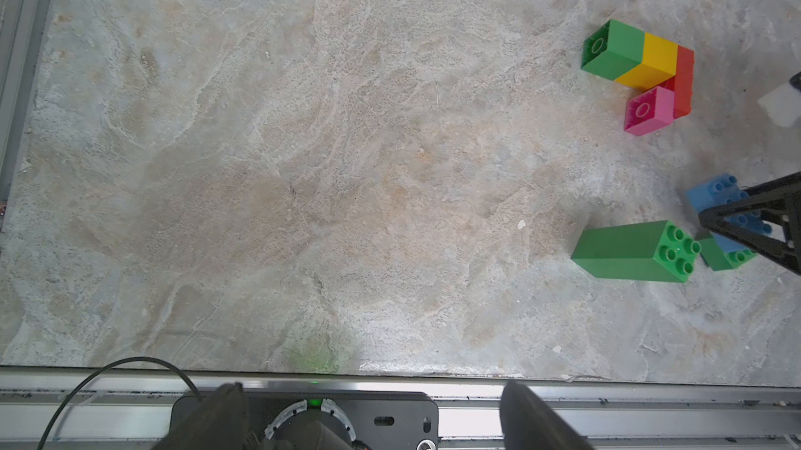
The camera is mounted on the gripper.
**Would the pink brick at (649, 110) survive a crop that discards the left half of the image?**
yes

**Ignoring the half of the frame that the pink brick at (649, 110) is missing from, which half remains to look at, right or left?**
right

